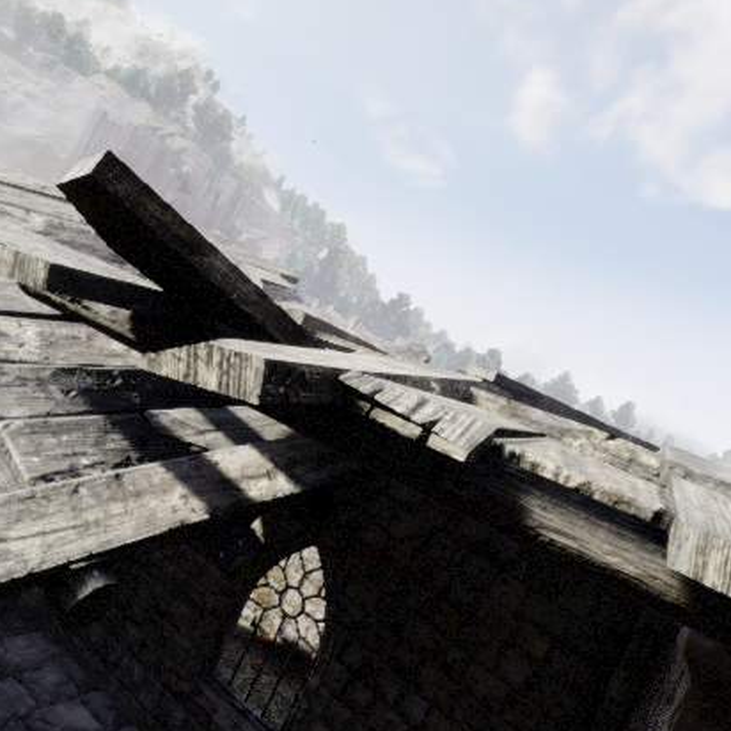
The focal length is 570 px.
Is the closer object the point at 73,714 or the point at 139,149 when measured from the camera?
the point at 73,714

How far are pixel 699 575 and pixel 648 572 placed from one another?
1.00 feet

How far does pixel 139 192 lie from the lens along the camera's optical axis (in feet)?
7.51

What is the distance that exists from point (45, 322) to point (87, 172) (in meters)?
2.98

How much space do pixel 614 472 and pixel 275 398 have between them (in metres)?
1.80

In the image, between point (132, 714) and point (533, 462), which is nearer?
point (533, 462)

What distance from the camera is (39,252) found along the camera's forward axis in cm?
397

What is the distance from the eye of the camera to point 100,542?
318 cm

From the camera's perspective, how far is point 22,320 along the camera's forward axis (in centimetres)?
445

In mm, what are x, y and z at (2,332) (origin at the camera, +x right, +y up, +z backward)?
(-2794, 261, -4194)

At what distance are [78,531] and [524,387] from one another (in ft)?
14.4

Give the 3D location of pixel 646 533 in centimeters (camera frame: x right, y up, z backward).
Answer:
(100, -59, -215)

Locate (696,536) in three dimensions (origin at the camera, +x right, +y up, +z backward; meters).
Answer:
(1.00, -0.51, -1.84)

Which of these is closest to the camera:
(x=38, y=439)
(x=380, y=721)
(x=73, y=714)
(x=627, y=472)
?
(x=627, y=472)

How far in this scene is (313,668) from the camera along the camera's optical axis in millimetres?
8935

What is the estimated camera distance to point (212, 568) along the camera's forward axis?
31.4 ft

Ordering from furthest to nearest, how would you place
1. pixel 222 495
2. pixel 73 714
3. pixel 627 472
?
pixel 73 714
pixel 222 495
pixel 627 472

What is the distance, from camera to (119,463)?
3.84 m

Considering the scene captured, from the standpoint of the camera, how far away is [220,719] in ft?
29.9

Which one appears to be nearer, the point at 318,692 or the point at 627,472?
the point at 627,472

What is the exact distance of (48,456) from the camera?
352 centimetres

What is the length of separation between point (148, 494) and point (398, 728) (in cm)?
630

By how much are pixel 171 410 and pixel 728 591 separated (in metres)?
3.92
